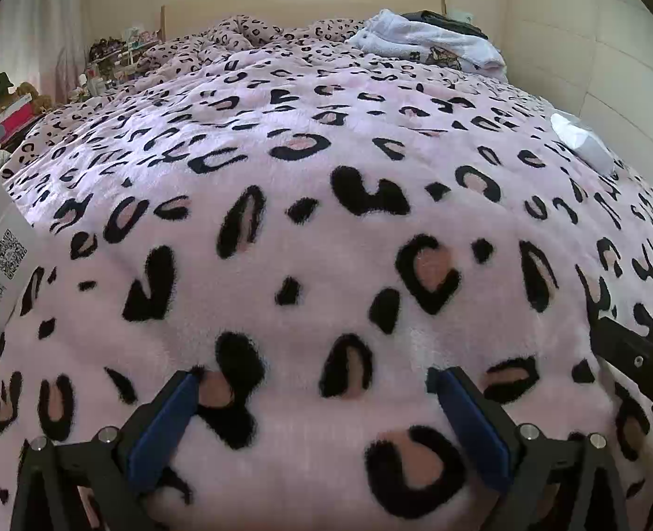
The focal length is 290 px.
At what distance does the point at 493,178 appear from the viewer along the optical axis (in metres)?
0.156

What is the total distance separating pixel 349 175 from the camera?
141 mm

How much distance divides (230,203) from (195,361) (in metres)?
0.077

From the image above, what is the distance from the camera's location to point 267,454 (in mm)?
71

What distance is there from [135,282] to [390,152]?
15.5cm

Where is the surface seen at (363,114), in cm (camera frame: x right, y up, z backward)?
(3.1, 12.9, -22.0)

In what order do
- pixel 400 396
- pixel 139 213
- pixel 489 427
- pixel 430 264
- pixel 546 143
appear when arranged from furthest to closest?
pixel 546 143 → pixel 139 213 → pixel 430 264 → pixel 400 396 → pixel 489 427

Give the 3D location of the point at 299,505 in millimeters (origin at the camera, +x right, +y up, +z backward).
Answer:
(-7, -68, -61)

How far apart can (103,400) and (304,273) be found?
9.5 centimetres

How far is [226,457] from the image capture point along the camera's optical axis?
69 mm

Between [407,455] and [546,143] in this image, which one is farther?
[546,143]

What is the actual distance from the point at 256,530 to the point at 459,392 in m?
0.077

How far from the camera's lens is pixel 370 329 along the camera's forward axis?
10.0 centimetres

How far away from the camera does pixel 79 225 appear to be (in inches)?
5.49

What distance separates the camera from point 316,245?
0.118 metres

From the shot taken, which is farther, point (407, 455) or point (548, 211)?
point (548, 211)

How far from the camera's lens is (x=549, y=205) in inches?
5.78
